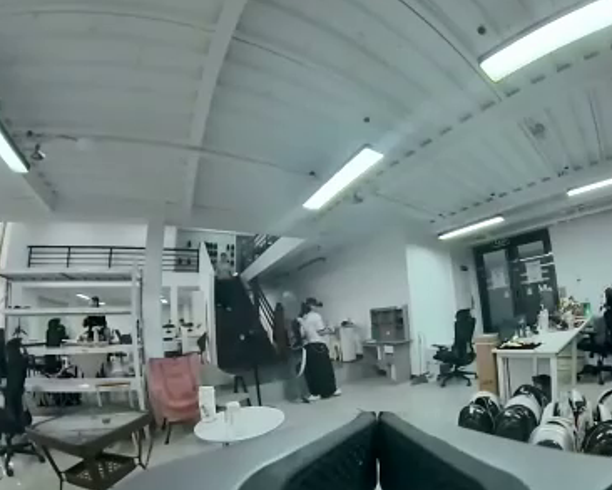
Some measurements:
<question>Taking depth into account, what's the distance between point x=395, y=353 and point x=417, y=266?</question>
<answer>1.54 m</answer>
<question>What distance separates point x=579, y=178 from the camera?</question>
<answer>2.18 m</answer>
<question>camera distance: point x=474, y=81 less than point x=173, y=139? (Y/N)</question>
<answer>Y</answer>
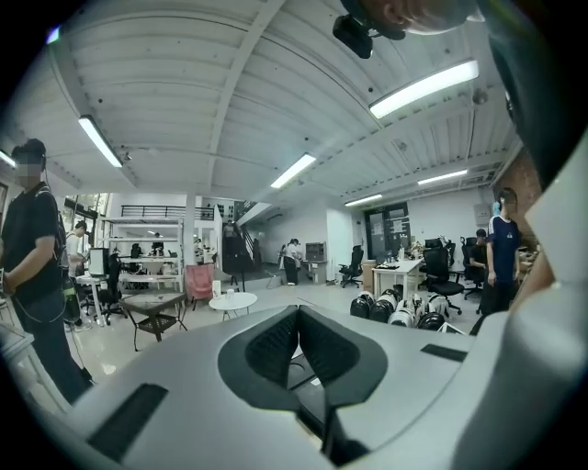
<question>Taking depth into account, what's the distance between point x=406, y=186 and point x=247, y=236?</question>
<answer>6.62 m</answer>
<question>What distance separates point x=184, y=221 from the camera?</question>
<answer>2.83 m</answer>
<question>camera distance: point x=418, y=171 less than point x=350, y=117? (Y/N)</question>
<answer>N</answer>
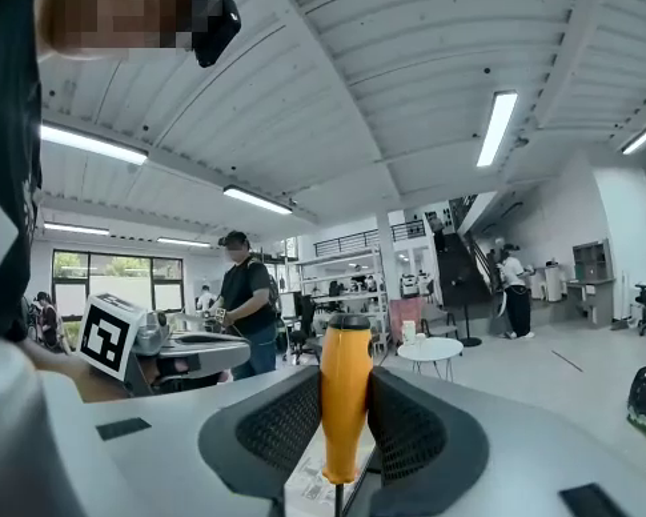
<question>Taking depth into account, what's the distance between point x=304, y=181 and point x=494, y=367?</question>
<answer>3.67 m</answer>
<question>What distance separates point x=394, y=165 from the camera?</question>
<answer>2.79 m</answer>
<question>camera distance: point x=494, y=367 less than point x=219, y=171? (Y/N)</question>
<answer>Y</answer>
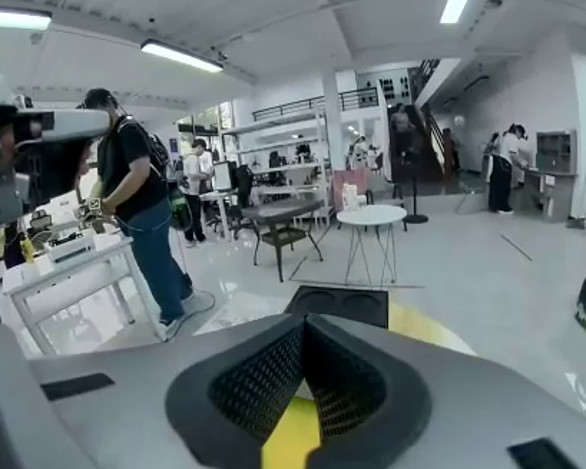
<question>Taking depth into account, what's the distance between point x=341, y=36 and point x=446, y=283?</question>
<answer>3.14 m</answer>
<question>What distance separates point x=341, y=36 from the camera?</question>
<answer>2.14 m</answer>
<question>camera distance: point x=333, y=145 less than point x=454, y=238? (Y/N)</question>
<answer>N</answer>
